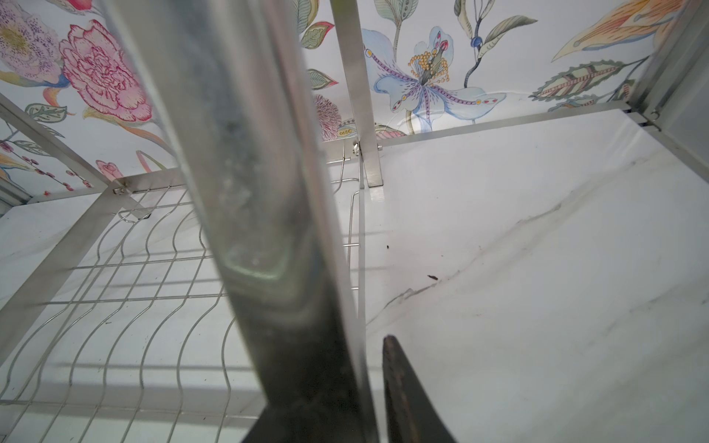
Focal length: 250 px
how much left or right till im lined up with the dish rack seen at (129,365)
Left by 21.6 centimeters
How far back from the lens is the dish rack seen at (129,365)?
Around 24.5 centimeters
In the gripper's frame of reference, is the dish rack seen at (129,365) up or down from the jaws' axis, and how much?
Down by 14.8 centimeters
